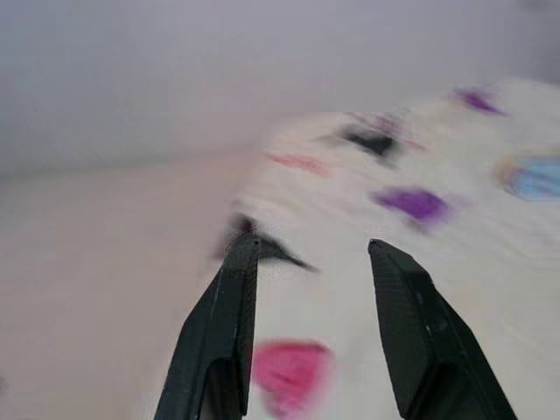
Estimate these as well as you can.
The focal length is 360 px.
Relative to the camera, the surface at 518,235 sits at a depth of 0.389 metres.
For the surface at 311,227 versus the surface at 193,17, the deeper object is the surface at 193,17.
The distance between the camera and the surface at 344,44 comes out to 0.850 metres.
From where the picture was taken, the surface at 199,304 is about 0.077 metres away.
